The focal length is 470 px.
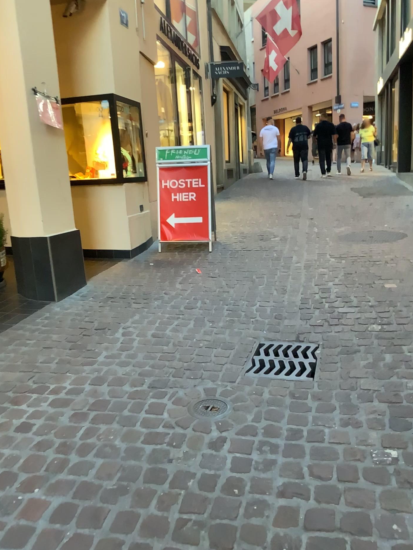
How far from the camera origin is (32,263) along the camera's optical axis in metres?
3.79

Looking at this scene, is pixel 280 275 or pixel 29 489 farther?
pixel 280 275

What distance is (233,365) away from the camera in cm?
265

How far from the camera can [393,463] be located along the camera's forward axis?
1.72m

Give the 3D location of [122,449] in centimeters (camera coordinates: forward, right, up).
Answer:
(192, -34, -70)

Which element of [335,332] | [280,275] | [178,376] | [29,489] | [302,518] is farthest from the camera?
[280,275]

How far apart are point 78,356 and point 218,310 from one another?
3.60 feet

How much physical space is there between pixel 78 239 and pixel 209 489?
303cm

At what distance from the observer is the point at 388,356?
2.54 metres

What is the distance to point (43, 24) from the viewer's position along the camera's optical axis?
353 cm

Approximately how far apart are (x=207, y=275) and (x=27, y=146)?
1.85 m

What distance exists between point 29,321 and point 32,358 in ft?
2.23

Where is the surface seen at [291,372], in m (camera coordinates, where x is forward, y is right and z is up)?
(2.58, 0.46, -0.53)

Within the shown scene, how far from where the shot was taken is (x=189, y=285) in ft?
13.3

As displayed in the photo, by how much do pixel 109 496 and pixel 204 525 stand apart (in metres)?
0.36

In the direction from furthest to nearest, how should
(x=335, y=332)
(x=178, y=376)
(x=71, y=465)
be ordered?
(x=335, y=332) > (x=178, y=376) > (x=71, y=465)

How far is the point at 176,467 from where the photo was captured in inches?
70.9

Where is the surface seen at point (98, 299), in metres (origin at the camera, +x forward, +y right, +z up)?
(3.82, -0.87, -0.20)

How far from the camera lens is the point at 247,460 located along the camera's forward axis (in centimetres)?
182

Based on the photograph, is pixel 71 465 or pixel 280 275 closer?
pixel 71 465

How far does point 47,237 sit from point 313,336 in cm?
219

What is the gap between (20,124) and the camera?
364 cm

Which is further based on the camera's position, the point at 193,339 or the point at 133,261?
the point at 133,261
